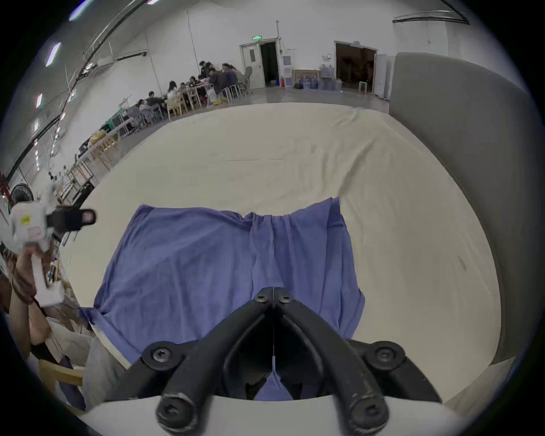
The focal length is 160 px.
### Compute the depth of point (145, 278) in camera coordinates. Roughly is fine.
about 25 centimetres

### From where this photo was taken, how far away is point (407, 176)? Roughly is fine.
about 37 centimetres

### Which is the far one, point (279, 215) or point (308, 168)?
point (308, 168)

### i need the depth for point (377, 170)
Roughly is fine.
about 39 centimetres

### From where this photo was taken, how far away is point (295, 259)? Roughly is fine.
about 25 centimetres

